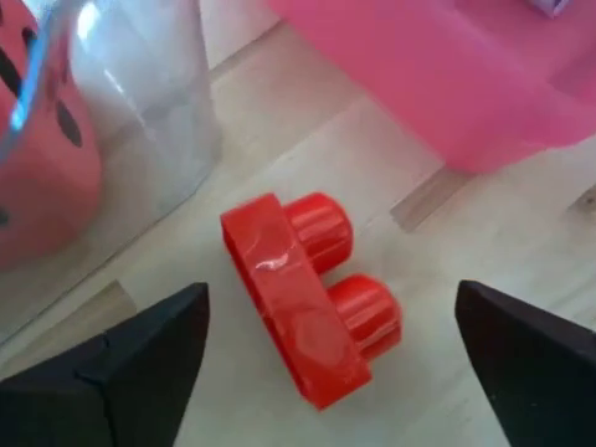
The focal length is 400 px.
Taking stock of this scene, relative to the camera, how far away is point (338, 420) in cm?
13.7

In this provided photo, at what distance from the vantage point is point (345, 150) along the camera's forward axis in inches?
6.35

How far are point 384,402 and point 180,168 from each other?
11.5 cm

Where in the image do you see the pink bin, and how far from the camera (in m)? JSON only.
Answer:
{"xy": [483, 75], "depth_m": 0.105}

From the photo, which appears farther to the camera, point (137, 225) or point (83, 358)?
point (137, 225)

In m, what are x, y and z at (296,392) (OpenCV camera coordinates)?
(-0.001, 0.059, 0.139)

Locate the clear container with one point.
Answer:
(133,86)

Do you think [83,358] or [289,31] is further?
[289,31]

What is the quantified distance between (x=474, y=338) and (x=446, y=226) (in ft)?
0.215

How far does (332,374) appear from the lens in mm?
110

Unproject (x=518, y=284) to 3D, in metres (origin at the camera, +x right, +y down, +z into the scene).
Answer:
(0.083, 0.023, 0.150)

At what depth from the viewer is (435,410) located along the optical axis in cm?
13.9

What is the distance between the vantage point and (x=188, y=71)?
0.168 meters

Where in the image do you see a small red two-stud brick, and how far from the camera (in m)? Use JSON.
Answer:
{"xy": [311, 296], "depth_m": 0.115}

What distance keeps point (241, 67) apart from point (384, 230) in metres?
0.090

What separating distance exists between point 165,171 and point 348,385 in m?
0.103

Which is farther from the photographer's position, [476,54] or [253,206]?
[253,206]

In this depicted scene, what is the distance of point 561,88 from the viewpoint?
0.554 ft

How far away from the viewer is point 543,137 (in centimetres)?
11.2

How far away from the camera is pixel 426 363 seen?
0.468 feet
